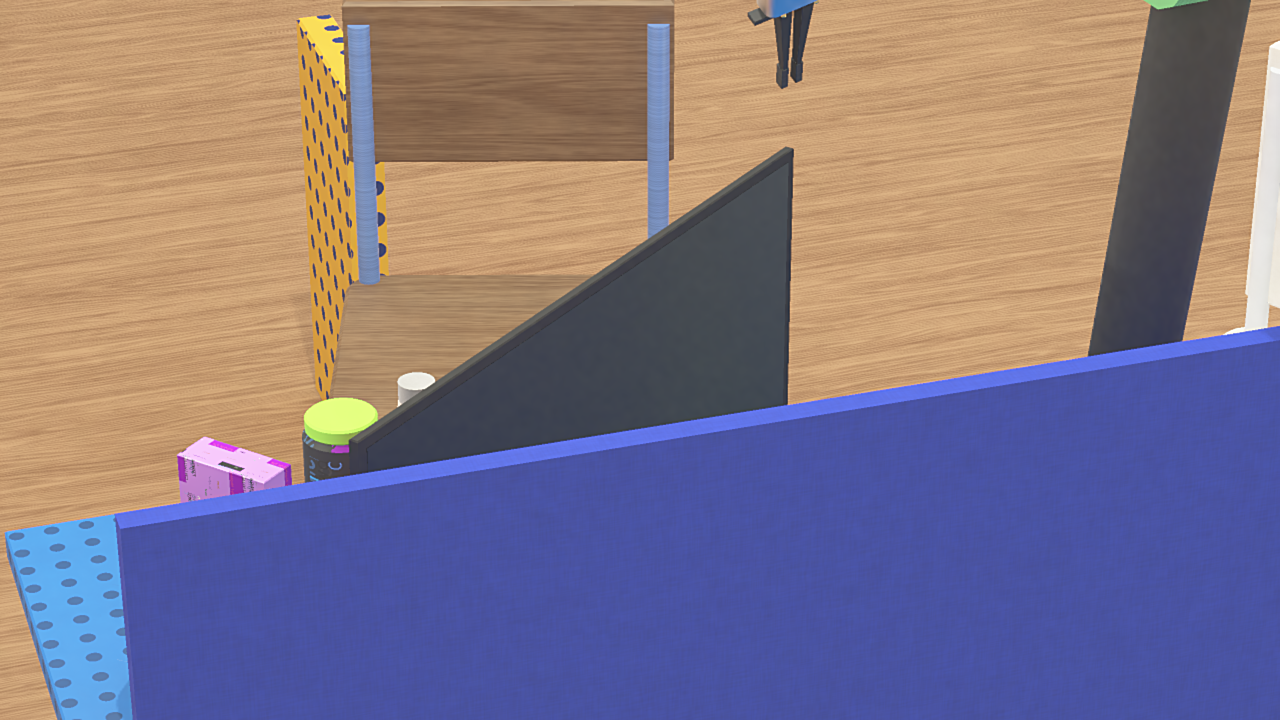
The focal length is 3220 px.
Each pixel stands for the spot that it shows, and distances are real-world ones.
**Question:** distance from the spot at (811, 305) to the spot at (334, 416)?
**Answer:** 2.31 metres.

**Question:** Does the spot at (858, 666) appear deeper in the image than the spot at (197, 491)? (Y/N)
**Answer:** N.

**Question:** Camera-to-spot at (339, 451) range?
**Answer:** 2.94 metres.

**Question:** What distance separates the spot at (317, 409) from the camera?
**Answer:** 2.97 metres.

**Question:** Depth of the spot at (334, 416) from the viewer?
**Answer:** 2.96 metres.

